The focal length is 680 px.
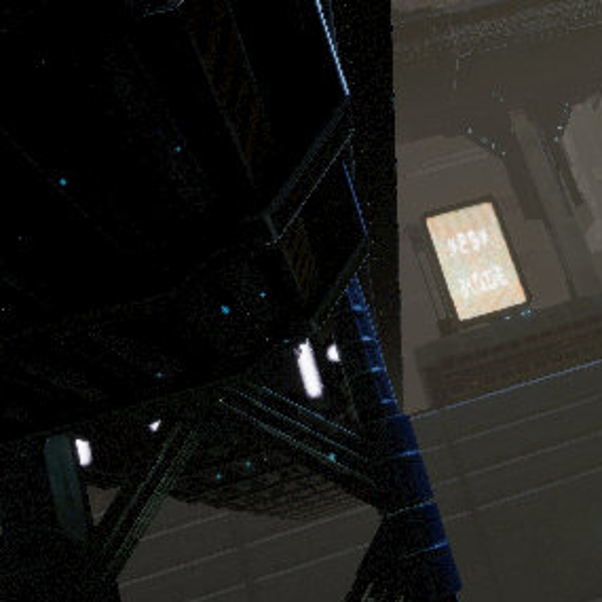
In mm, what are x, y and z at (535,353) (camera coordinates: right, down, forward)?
(6650, 1475, 18222)

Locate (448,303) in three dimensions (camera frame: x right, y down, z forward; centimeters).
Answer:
(457, 8, 2028)

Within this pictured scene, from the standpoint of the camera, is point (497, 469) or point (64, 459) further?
point (497, 469)

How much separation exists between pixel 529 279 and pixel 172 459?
26496 mm

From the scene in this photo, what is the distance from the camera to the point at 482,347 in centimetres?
1863

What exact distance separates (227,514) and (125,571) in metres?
2.81

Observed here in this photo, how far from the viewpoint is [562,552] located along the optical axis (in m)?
16.1

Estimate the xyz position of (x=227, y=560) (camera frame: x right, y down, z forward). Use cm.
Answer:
(-180, 665, 1723)

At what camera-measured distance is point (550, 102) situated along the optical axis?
2451 centimetres

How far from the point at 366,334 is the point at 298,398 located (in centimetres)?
129

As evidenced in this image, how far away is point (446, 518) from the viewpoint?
1672cm

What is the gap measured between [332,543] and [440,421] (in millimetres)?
4258

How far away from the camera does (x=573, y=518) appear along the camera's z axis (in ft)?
53.5

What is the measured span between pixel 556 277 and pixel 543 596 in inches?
673

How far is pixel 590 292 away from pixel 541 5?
31.3 feet

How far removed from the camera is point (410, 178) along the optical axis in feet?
106

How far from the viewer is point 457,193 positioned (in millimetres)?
31593

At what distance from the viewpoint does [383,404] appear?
4.85 meters

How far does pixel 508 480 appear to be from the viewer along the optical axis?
1674 centimetres
